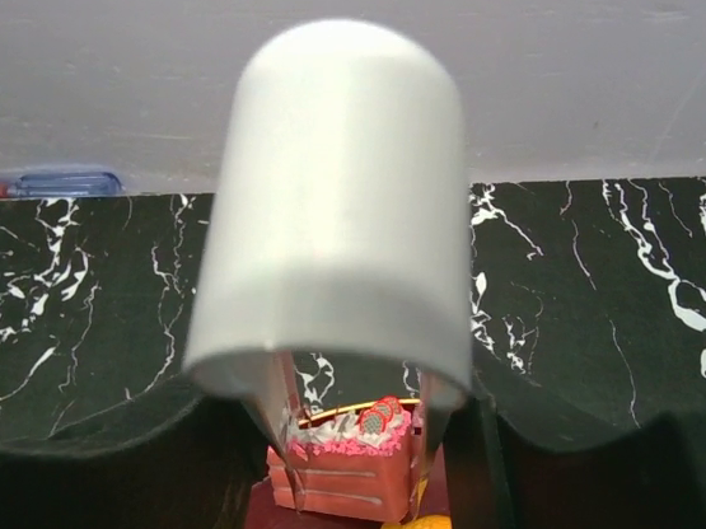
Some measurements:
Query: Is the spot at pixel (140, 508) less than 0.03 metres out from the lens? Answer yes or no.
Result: no
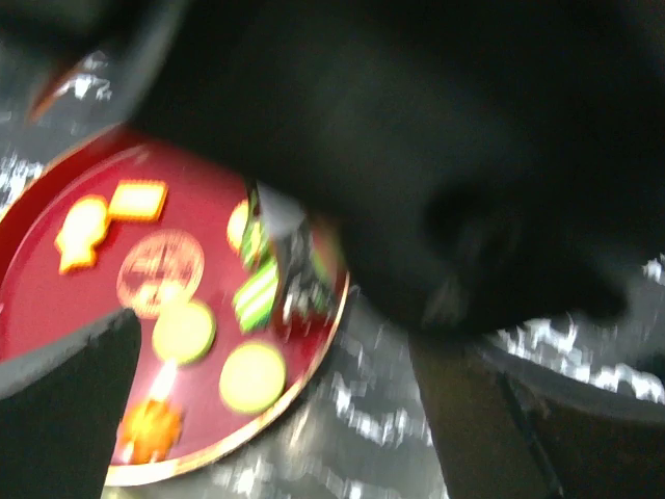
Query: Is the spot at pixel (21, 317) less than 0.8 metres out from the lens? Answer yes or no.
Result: yes
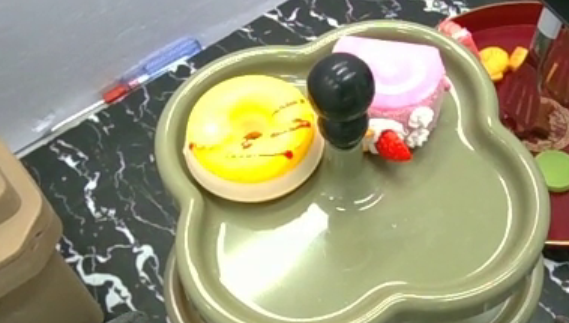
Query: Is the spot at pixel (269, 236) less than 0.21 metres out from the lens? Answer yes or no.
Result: no
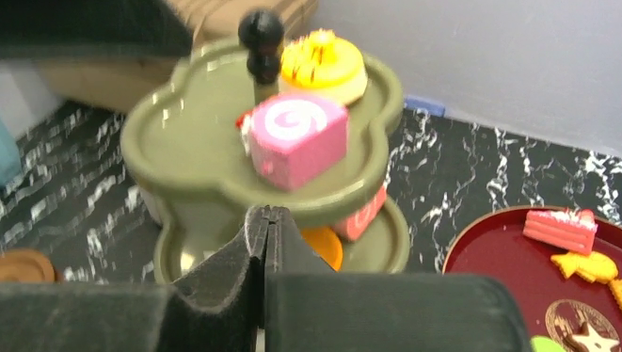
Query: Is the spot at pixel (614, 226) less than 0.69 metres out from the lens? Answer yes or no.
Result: yes
